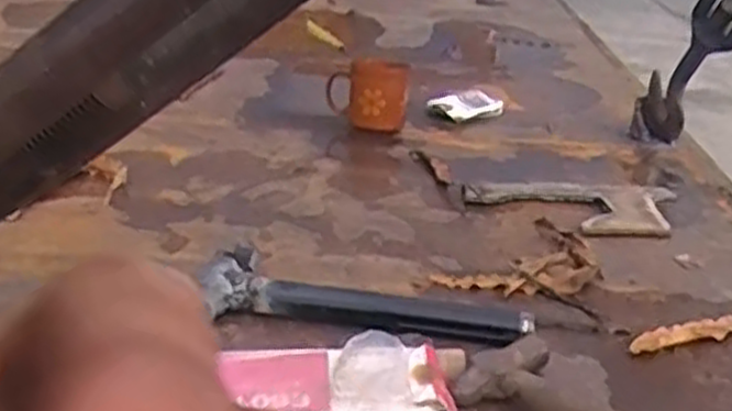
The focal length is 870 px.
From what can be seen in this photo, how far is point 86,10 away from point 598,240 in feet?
1.919

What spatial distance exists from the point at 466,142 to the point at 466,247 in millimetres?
251

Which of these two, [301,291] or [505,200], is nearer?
[301,291]

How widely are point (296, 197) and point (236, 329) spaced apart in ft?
0.760

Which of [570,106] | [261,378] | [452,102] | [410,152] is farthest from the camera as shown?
[570,106]

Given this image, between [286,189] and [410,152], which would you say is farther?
[410,152]

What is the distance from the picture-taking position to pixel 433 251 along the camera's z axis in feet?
2.621

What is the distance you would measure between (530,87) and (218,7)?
95.4 cm

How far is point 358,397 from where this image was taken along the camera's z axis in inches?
21.36

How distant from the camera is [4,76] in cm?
36.5

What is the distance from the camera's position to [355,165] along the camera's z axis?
3.220 ft

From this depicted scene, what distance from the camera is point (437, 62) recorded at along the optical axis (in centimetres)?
138.4

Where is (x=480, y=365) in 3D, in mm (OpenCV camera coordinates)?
(79, 110, 601)

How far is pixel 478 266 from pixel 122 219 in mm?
347

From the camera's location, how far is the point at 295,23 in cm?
137.0

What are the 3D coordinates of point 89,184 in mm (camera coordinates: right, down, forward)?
(-283, -22, 909)

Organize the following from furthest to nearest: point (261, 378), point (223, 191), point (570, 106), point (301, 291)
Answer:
point (570, 106) > point (223, 191) > point (301, 291) > point (261, 378)

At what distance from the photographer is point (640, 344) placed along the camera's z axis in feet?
2.202

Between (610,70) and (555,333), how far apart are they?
77.9 cm

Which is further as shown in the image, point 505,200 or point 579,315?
point 505,200

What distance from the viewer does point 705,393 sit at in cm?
62.1

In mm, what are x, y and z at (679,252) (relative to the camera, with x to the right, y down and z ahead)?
(295, 44, 811)

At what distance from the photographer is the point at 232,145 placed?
3.265 feet
